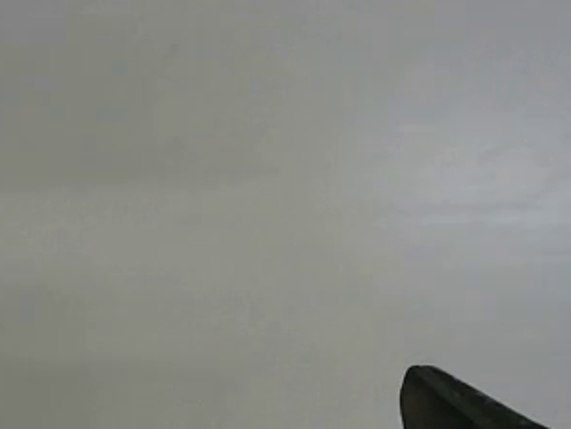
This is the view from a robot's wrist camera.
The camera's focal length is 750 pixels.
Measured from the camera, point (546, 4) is 13 in away.
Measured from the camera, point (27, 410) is 12 in away.
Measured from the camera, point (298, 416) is 12 in away.
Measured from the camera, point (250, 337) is 12 in away.
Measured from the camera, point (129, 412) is 12 in away.
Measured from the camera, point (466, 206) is 12 in away.
